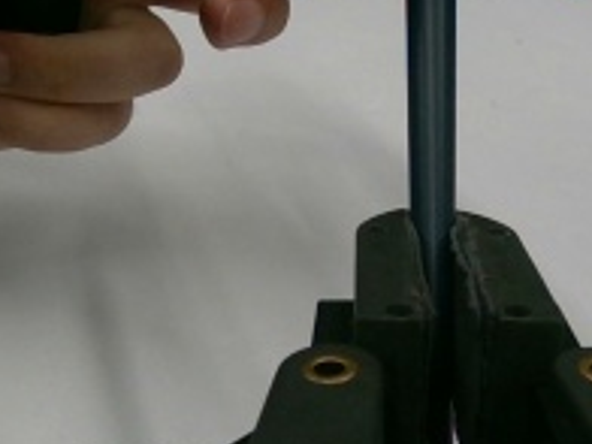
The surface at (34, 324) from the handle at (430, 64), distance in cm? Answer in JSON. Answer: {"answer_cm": 17.4}
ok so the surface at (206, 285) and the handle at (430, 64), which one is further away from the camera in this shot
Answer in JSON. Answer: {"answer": "surface at (206, 285)"}
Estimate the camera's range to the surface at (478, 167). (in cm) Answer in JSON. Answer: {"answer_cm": 29.5}
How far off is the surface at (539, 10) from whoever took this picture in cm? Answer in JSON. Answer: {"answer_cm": 48.3}
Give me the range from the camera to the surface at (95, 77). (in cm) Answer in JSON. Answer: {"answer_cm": 18.8}
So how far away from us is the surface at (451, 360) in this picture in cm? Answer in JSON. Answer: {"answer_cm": 9.0}
